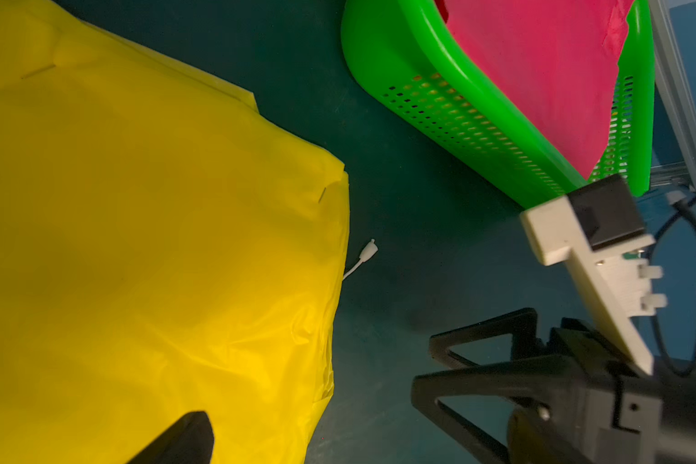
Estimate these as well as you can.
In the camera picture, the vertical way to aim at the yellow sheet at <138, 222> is up.
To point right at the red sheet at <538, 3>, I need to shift 12.8 cm to the right and 12.5 cm up.
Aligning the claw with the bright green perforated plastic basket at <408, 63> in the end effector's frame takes 2.6 cm to the right and 8.8 cm up.
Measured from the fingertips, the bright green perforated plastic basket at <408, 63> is 16.0 cm away.
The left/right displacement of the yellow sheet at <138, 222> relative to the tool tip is 10.3 cm to the left.
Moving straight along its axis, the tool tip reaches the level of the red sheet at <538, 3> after 20.6 cm.
